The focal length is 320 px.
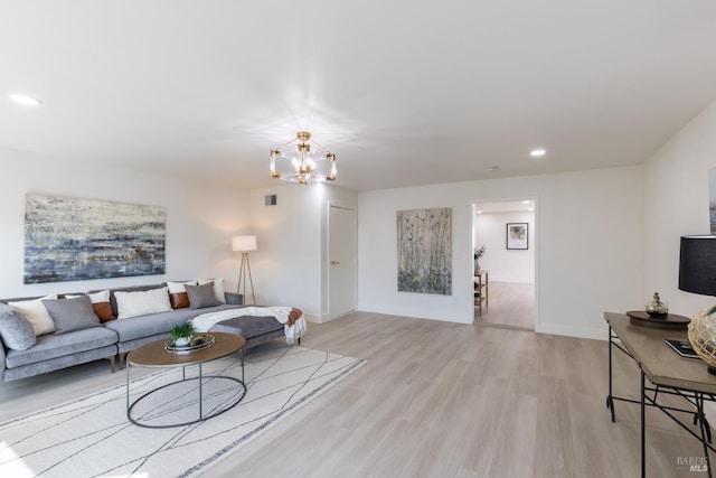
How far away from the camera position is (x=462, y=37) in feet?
5.37

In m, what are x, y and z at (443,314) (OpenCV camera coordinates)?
(1.50, 1.32, 5.70)

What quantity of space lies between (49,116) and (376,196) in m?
4.69

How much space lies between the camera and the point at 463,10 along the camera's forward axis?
1.45 metres

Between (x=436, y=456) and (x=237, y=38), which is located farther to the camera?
(x=436, y=456)

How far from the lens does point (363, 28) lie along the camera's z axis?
1.58m

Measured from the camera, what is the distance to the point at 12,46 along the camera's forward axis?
1.71m

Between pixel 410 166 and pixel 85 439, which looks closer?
pixel 85 439

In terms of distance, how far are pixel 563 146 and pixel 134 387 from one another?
4907 millimetres

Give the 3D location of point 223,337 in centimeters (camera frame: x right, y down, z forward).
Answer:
(-129, 94, 309)

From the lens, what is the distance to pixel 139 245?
4.56 meters

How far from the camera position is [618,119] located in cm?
269

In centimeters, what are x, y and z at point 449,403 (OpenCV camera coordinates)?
(77, 139, 274)

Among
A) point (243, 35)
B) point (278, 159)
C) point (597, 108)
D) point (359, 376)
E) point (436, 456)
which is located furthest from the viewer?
point (278, 159)

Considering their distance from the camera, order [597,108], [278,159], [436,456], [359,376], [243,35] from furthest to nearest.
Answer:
[278,159] > [359,376] > [597,108] > [436,456] > [243,35]

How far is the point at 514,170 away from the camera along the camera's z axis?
182 inches

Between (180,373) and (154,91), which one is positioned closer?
(154,91)

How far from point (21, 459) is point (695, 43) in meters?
4.54

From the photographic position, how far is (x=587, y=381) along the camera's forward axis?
3160 mm

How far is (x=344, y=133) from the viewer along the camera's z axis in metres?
3.03

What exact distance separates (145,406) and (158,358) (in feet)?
1.68

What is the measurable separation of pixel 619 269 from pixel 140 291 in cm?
638

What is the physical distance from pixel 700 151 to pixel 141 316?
5.77m
